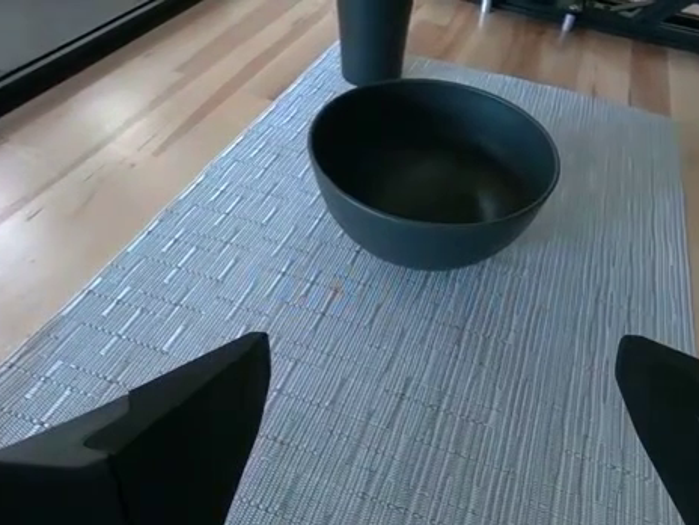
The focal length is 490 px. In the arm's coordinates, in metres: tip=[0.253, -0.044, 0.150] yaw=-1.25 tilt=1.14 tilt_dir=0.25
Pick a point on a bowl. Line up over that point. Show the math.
Bowl: at (437, 159)
Spot straight below the gripper: below the image
Offset right in the image ≈ 0.026 m
Offset up in the image ≈ 0.256 m
Image right, in the arm's axes = (cos(yaw), sin(yaw)) = (cos(-1.25), sin(-1.25)) = (0.315, -0.949)
Image up, in the arm's axes = (-sin(yaw), cos(yaw)) = (0.949, 0.315)
Move = offset right · image right + offset up · image up = 0.026 · (0.315, -0.949) + 0.256 · (0.949, 0.315) = (0.251, 0.056) m
New position = tip + move = (0.253, -0.044) + (0.251, 0.056) = (0.504, 0.012) m
Length of the move = √(0.251² + 0.056²) = 0.257 m
Already lined up (within 0.02 m)? 0.257 ≥ 0.02, so no
